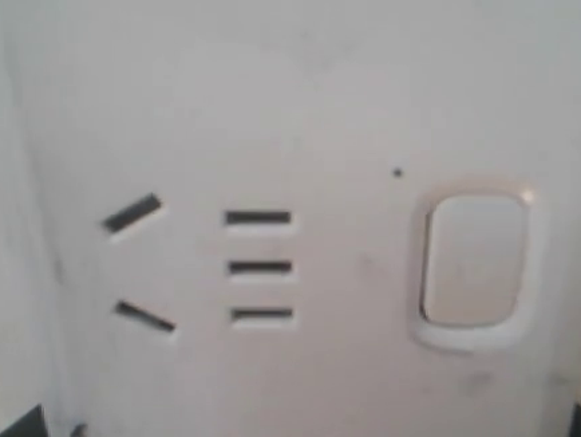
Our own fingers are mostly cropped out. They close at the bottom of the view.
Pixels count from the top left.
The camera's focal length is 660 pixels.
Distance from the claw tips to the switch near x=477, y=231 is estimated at 7.1 centimetres.
